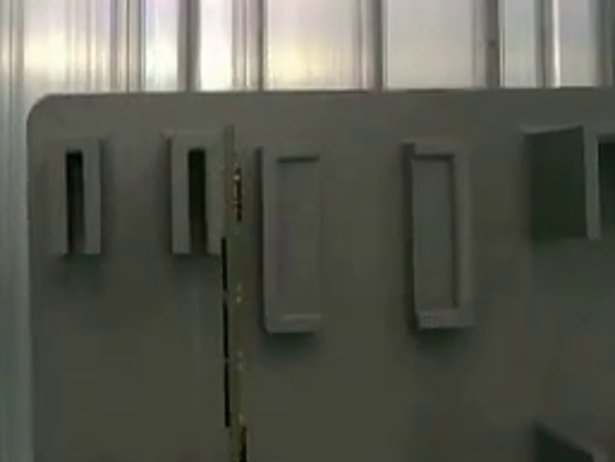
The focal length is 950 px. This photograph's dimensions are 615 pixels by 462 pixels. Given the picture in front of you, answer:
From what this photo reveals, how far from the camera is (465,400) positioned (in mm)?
316

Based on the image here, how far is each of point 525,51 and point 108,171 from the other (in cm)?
14.4

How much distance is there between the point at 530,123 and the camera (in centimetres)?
31.6

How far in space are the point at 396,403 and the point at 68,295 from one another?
0.109 meters

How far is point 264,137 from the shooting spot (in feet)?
0.980

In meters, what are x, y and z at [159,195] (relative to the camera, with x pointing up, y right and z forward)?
(0.011, -0.047, 0.295)

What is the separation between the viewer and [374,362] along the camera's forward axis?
0.310 meters

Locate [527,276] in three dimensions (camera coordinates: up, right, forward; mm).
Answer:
(-14, 69, 318)

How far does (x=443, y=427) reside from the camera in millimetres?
315

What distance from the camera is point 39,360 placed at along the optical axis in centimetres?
29.2

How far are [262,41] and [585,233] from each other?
0.115 m

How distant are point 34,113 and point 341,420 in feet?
0.448

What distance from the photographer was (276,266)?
0.964ft

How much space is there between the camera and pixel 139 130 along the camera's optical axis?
0.963 ft

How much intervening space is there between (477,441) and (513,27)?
0.135 meters

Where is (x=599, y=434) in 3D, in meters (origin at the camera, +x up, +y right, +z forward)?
(-0.064, 0.092, 0.324)

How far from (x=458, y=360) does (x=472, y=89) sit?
86 millimetres

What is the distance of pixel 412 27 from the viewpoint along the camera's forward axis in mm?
317
